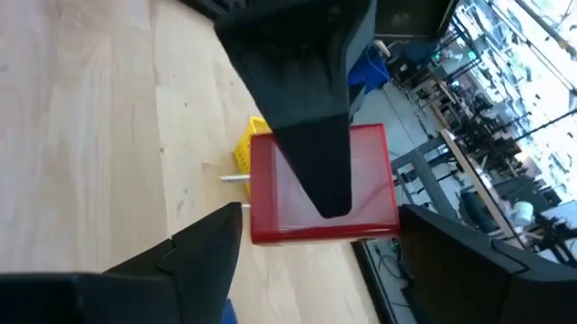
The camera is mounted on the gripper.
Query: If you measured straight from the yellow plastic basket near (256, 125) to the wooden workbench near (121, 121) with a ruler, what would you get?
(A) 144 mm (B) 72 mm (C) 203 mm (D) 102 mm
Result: (A) 144 mm
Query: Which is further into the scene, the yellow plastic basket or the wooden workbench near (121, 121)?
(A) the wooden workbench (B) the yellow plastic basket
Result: (B) the yellow plastic basket
